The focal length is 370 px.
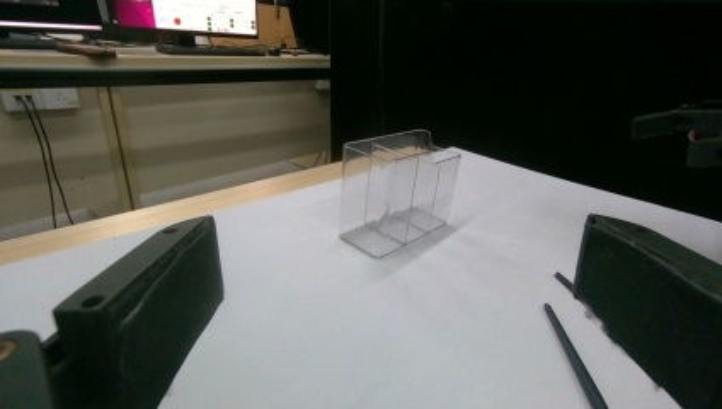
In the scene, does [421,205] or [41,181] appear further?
[41,181]

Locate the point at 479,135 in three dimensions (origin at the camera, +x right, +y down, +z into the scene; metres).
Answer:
(0.368, -0.216, 1.153)

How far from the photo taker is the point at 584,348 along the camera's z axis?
272 millimetres

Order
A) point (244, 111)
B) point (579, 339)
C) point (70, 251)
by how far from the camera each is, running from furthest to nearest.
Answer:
point (244, 111)
point (70, 251)
point (579, 339)

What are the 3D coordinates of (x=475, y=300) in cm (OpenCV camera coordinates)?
(9.7, 8.2, 31.4)

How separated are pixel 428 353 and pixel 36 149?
53.70 inches

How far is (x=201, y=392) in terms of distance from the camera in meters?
0.217

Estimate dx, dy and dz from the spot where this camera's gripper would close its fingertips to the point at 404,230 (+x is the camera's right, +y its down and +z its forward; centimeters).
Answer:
(3.4, 1.9, 26.2)

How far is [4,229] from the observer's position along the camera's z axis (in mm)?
1152

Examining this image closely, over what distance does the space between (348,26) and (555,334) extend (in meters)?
1.351

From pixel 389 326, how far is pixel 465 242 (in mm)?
163

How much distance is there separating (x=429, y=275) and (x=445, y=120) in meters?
1.006

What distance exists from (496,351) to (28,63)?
1267 mm

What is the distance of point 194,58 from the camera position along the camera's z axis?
4.461ft

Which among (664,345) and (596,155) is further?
(596,155)

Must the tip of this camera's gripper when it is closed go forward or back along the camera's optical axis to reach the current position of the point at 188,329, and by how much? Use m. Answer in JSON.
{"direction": "back", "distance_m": 0.040}

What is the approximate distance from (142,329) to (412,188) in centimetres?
31.2

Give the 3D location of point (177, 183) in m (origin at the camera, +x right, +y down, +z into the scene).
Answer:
(-0.753, -0.088, 1.511)

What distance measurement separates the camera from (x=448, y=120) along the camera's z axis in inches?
48.99

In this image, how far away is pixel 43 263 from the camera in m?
0.315

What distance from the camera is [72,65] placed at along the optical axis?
105.0cm

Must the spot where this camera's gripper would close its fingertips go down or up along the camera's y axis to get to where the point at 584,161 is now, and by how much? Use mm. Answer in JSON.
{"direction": "up", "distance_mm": 117}

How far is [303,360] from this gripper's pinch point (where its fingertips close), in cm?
16.9

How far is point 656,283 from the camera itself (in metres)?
0.067

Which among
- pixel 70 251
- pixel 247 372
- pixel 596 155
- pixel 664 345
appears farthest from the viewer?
pixel 596 155

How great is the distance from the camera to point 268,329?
0.876 feet

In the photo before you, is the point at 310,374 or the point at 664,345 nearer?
the point at 664,345
